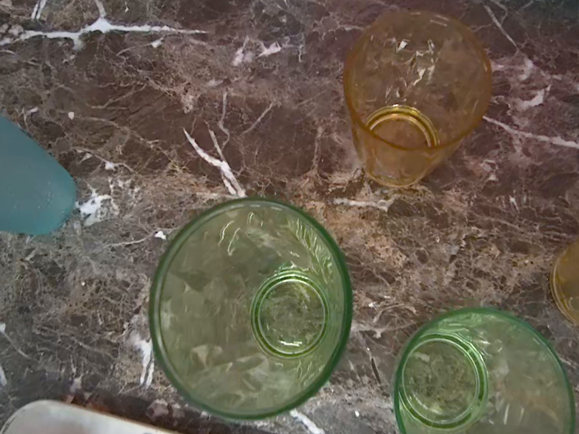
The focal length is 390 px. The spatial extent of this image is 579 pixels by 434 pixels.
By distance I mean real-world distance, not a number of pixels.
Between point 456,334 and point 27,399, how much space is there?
321mm

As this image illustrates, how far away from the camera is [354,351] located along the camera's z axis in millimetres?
280

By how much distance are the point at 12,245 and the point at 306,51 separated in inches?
11.36

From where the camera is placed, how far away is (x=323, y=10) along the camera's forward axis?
1.158 ft

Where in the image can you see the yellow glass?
(418,97)

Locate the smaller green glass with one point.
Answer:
[484, 401]

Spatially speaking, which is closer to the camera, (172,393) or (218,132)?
(172,393)

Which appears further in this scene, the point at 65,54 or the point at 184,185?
the point at 65,54

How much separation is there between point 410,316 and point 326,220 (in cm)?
9.1

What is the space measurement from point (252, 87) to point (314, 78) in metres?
0.053

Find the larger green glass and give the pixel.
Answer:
(248, 308)

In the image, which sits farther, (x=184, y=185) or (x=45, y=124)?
(x=45, y=124)

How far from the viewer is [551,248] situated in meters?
0.280

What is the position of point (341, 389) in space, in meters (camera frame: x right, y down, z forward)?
(0.038, 0.115, 0.274)

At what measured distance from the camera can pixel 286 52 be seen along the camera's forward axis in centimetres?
34.7

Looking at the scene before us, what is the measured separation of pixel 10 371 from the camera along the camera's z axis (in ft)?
1.012

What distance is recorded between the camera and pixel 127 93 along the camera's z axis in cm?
35.7

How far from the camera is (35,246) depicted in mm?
333

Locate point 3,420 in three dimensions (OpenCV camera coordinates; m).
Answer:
(-0.215, 0.144, 0.301)

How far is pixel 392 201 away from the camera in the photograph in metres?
0.303
